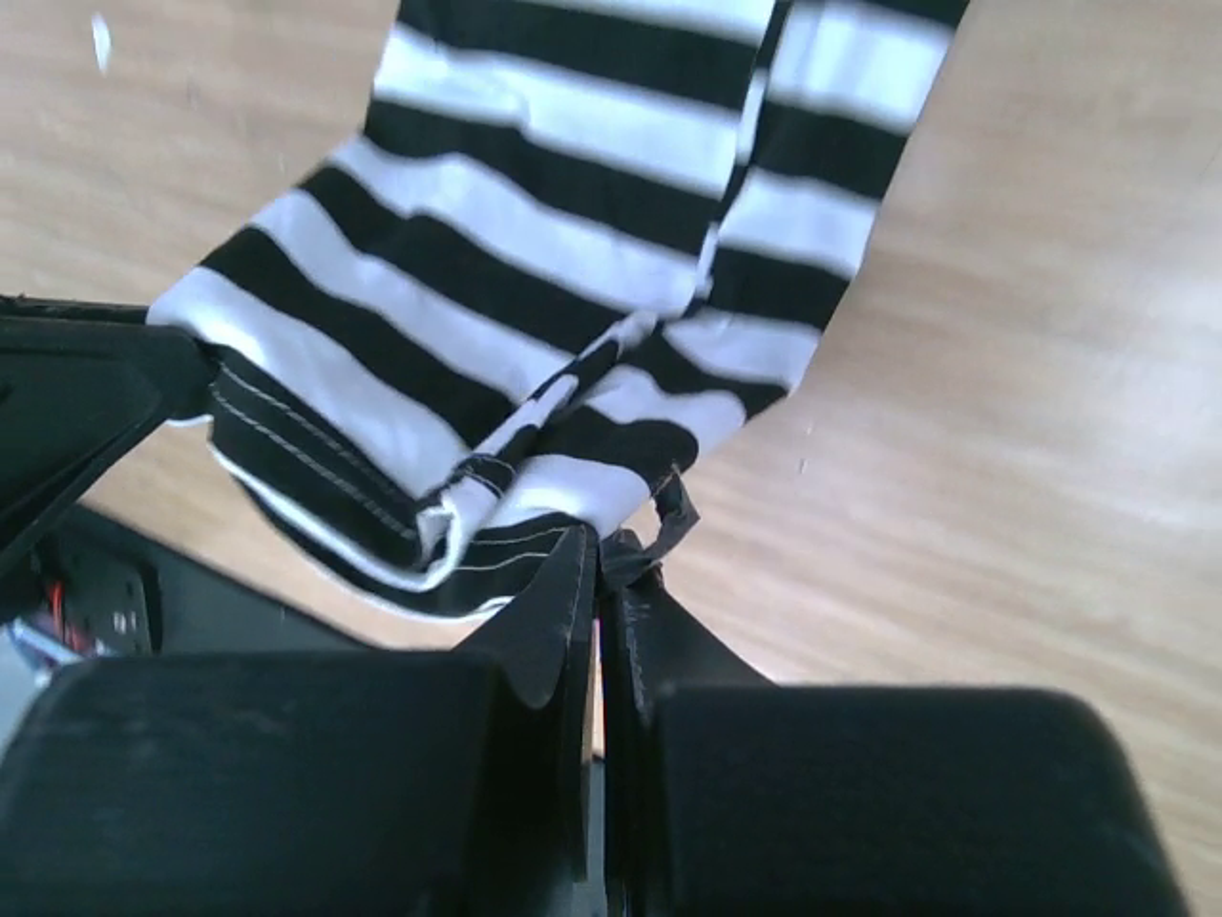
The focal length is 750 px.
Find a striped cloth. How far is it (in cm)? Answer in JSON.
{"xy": [579, 249], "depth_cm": 21.2}
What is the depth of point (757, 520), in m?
0.236
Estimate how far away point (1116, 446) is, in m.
0.187
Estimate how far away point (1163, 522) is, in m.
0.188
